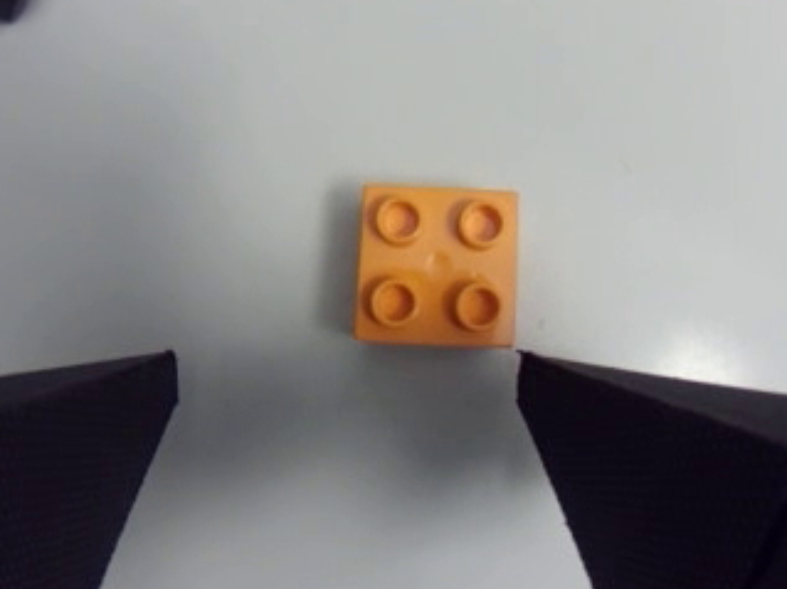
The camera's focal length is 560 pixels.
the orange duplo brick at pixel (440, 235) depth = 11.0 cm
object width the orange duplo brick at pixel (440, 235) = 3.1 cm
